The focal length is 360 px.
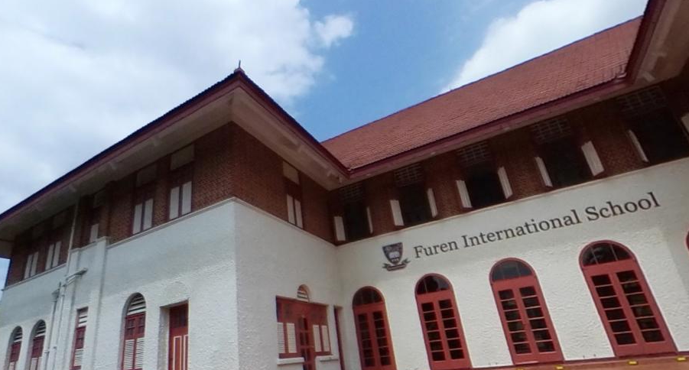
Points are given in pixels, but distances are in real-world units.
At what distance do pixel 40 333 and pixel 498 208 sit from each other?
12467 millimetres

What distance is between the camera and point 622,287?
6.55 m

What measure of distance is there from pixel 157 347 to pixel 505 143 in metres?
8.86

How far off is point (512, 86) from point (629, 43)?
307 cm

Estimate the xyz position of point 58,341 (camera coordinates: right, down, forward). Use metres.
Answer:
(-6.67, 3.71, 9.22)

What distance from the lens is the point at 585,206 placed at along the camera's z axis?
727cm

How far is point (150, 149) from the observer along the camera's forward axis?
8895 millimetres

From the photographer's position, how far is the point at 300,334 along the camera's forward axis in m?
7.93

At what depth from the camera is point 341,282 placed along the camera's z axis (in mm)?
9947

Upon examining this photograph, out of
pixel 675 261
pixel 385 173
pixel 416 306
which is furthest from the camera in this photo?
pixel 385 173

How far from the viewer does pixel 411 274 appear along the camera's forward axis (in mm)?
8828

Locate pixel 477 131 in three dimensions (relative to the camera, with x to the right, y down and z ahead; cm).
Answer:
(323, -129, 819)

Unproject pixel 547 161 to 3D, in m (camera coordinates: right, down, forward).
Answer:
(4.98, -0.57, 8.10)

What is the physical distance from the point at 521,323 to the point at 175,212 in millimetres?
8020

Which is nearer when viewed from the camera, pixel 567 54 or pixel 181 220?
pixel 181 220

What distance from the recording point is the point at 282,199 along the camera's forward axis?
29.3 feet

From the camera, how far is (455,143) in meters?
8.54

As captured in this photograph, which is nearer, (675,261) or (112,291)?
(675,261)

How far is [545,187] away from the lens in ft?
25.6

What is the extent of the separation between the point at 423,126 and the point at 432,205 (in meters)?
2.76

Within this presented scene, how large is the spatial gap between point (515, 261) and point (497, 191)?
5.90 feet

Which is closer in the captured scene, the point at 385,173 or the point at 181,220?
the point at 181,220

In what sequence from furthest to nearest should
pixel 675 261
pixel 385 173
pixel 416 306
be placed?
pixel 385 173 > pixel 416 306 > pixel 675 261
